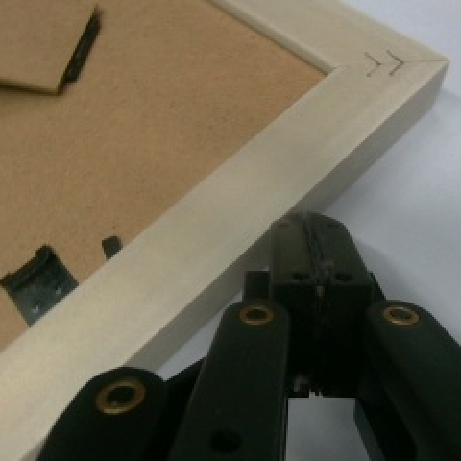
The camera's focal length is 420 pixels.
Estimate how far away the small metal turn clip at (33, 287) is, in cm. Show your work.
Actual span ≈ 1.6 cm
Edge pixels: (14, 303), (62, 265)
Span in the image = √((62 − 14)² + (303 − 265)²) = 61 px
Distance = focal length × actual span ÷ span in the image = 420 × 1.6 ÷ 61 = 11.0 cm
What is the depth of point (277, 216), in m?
0.099
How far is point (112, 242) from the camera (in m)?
0.116
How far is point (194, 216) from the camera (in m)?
0.104
